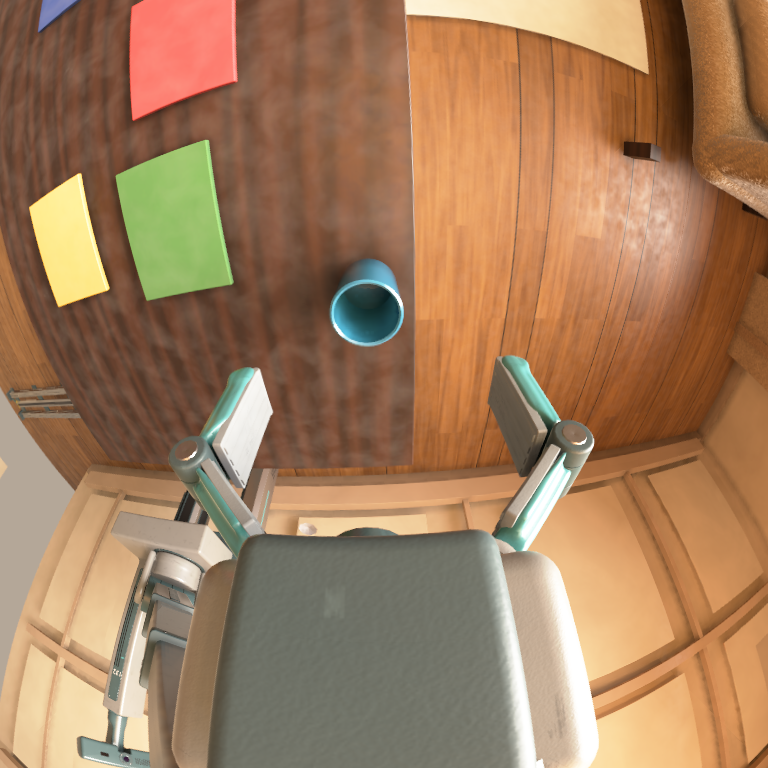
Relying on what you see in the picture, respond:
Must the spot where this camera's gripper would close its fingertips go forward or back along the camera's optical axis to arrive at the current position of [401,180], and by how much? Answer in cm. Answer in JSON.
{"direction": "forward", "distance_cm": 16.5}

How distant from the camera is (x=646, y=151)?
0.682 metres

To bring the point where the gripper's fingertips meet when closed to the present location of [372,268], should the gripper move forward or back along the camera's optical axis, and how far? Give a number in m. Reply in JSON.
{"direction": "forward", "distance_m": 0.181}

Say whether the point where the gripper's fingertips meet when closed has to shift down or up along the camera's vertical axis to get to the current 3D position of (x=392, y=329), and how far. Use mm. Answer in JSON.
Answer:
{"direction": "up", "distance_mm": 53}

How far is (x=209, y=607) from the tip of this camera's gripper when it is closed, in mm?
105

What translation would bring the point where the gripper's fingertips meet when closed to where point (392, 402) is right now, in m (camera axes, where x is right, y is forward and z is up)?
(0.015, 0.345, -0.027)

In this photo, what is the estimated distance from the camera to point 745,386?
132.8 centimetres

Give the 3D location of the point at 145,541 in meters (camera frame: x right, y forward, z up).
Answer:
(-0.651, 0.660, -0.430)

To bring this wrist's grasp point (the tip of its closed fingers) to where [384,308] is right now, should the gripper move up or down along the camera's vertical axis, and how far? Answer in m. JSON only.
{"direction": "up", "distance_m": 0.087}

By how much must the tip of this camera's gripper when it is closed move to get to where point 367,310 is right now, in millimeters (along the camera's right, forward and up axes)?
(-17, 246, 87)

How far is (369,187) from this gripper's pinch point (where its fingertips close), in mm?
268

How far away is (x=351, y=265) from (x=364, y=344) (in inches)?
3.71

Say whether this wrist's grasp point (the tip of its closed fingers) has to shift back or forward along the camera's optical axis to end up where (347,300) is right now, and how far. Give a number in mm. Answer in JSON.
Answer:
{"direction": "forward", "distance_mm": 239}

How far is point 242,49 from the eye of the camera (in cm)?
19.3

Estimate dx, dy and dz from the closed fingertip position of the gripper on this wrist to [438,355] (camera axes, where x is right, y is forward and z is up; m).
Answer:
(0.229, 1.218, 0.119)

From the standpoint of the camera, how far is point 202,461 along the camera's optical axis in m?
0.089

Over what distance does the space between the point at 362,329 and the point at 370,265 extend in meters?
0.068

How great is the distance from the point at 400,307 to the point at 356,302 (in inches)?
3.80

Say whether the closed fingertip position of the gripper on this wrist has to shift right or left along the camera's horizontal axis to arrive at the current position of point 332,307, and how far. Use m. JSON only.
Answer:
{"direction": "left", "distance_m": 0.046}

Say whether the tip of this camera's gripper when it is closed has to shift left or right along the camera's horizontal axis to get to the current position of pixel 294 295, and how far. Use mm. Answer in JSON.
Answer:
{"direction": "left", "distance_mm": 106}
